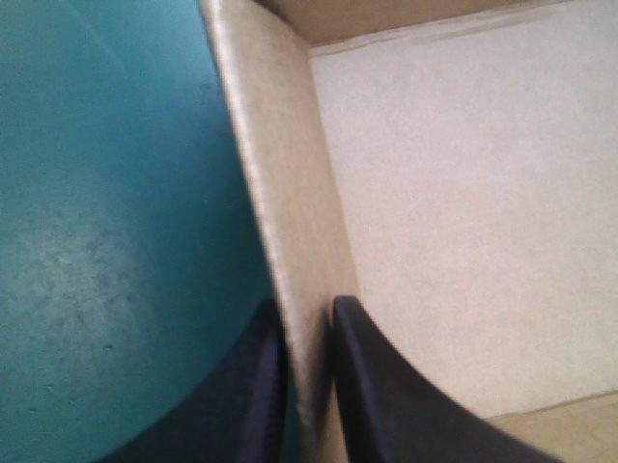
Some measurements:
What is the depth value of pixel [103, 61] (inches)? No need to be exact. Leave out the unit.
7
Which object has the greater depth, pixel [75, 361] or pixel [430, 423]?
pixel [75, 361]
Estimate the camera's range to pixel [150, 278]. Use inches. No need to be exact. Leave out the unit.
8
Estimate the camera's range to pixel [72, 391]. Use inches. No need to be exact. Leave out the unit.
8
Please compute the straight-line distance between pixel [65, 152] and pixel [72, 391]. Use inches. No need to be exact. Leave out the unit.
4
